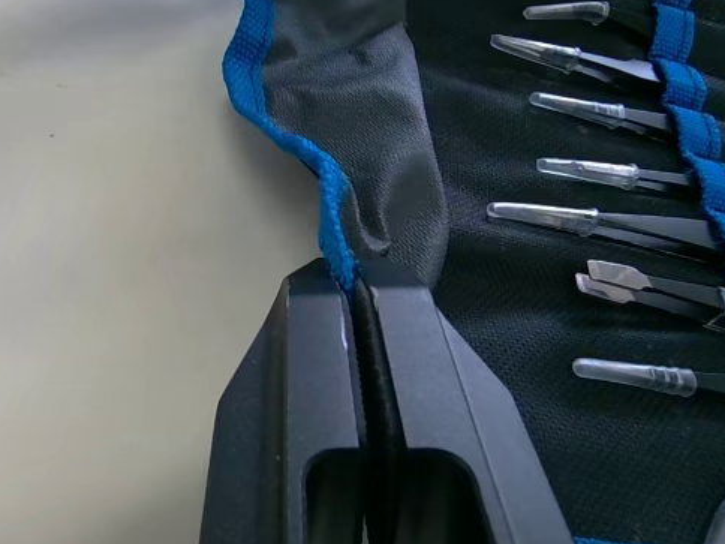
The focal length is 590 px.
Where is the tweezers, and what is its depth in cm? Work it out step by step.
Location: (674, 236)
Opposite edges: (489, 204), (715, 242)
Span in pixels = sqrt((715 - 489)**2 + (242 - 204)**2) = 229 px
True span ~ 5.4 cm
Depth = focal length * true span / span in pixels = 590 * 5.4 / 229 = 13.9 cm
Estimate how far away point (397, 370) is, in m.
0.065
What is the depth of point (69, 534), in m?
0.095
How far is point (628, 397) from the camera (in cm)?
11.3
